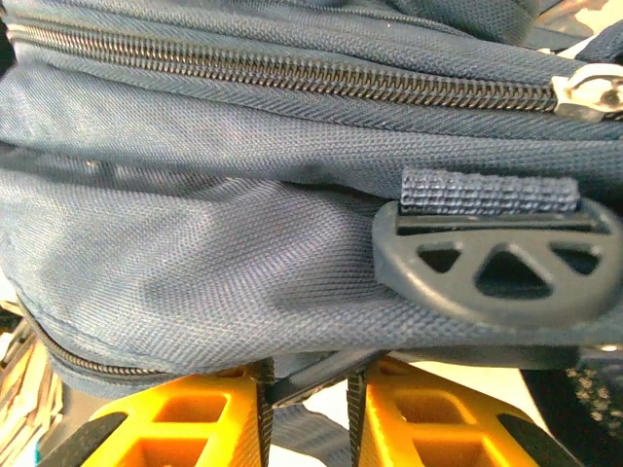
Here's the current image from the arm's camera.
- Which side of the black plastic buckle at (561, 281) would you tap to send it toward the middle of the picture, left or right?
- right
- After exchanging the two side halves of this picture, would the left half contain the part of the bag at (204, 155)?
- no
